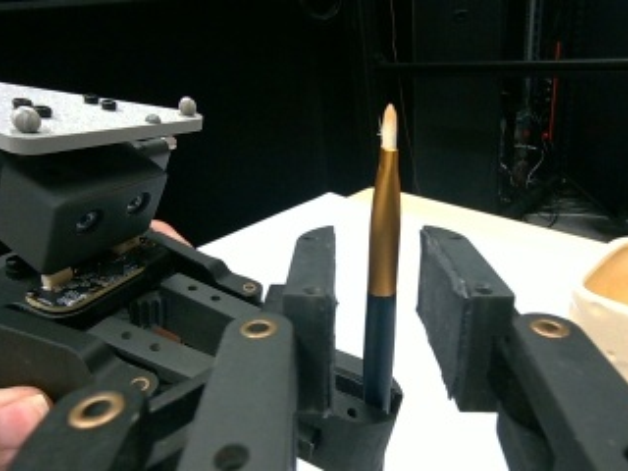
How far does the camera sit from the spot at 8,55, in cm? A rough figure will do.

about 95 centimetres

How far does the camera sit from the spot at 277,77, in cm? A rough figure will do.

about 145 centimetres

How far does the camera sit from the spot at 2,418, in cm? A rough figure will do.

about 12 centimetres

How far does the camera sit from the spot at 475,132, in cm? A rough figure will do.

about 156 centimetres

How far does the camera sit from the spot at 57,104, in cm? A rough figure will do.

about 13 centimetres

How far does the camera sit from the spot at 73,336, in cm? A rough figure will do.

about 12 centimetres

